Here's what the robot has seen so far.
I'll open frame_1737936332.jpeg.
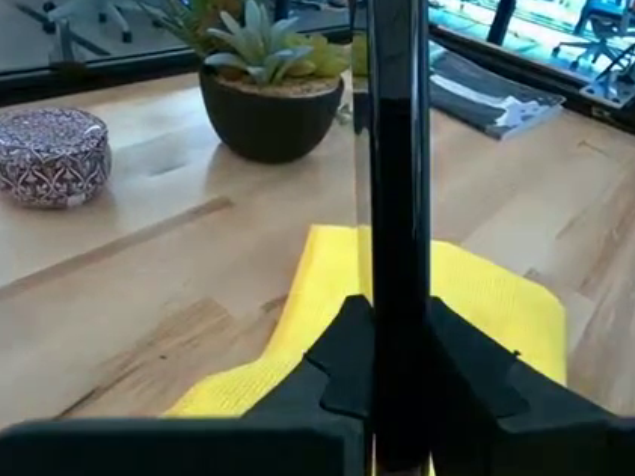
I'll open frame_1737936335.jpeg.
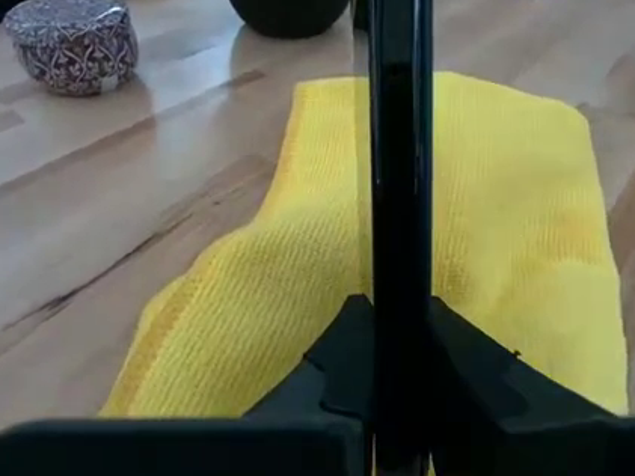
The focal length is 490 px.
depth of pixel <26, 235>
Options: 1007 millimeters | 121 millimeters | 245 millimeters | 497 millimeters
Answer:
245 millimeters
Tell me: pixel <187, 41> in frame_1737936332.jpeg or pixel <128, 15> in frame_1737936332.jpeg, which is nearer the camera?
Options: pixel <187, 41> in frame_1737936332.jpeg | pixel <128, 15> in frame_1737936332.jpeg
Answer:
pixel <187, 41> in frame_1737936332.jpeg
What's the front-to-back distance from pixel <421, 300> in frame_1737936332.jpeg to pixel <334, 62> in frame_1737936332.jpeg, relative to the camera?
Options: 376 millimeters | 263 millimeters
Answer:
263 millimeters
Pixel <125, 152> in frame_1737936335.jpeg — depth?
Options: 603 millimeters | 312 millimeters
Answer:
312 millimeters
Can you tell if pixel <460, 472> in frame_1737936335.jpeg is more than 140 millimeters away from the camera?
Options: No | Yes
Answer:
No
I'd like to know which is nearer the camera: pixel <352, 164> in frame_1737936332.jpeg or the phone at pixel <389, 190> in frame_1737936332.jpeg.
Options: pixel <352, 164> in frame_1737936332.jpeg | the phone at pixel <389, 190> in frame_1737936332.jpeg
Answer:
the phone at pixel <389, 190> in frame_1737936332.jpeg
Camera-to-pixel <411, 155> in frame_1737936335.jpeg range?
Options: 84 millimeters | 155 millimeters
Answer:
84 millimeters
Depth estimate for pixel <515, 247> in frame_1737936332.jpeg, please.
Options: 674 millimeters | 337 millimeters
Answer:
337 millimeters
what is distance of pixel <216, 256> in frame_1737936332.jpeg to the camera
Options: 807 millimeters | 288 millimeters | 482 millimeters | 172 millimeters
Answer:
288 millimeters
